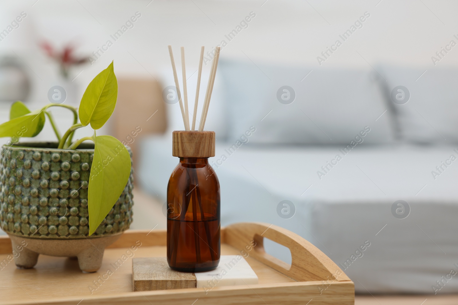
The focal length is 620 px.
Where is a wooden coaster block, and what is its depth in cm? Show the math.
Pixel: (178, 279)
Edges: (132, 276), (255, 273)
Size in pixels = √((255 − 132)² + (276 − 273)²) = 123 px
Real size ≈ 11.8 cm
Distance from the camera = focal length × real size / size in pixels = 620 × 11.8 / 123 = 59.5 cm
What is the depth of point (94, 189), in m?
0.571
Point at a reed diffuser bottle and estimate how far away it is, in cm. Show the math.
Pixel: (193, 185)
Edges: (193, 270), (202, 47)
Size in pixels = √((202 − 193)² + (270 − 47)²) = 223 px
Real size ≈ 21.7 cm
Distance from the camera = focal length × real size / size in pixels = 620 × 21.7 / 223 = 60.3 cm
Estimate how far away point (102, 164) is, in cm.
57.8
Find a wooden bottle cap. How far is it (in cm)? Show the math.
Pixel: (193, 144)
Edges: (173, 144), (214, 144)
Size in pixels = 214 − 173 = 41 px
Real size ≈ 4.0 cm
Distance from the camera = focal length × real size / size in pixels = 620 × 4.0 / 41 = 60.5 cm
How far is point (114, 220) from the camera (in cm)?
65.1
